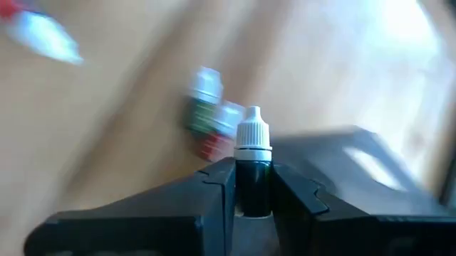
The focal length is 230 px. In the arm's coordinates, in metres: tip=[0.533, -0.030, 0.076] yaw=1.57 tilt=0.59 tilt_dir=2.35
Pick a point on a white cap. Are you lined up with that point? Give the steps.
White cap: pixel (252, 148)
Going straight down, the gripper lands at: (209, 157)
Offset right in the picture ≈ -0.009 m (measured parallel to the ground, though from here the point appears right of the landing spot)
Offset up in the picture ≈ 0.010 m
Picture right, in the arm's axes = (cos(yaw), sin(yaw)) = (cos(1.57), sin(1.57)) = (0.001, 1.000)
Picture up, in the arm's axes = (-sin(yaw), cos(yaw)) = (-1.000, 0.001)
Move = offset right · picture right + offset up · picture up = -0.009 · (0.001, 1.000) + 0.010 · (-1.000, 0.001) = (-0.010, -0.009) m
Target = tip + move = (0.533, -0.030) + (-0.010, -0.009) = (0.523, -0.039) m
Distance to move = √((-0.010)² + (-0.009)²) = 0.013 m
Lined up (within 0.02 m)? 0.013 < 0.02, so yes
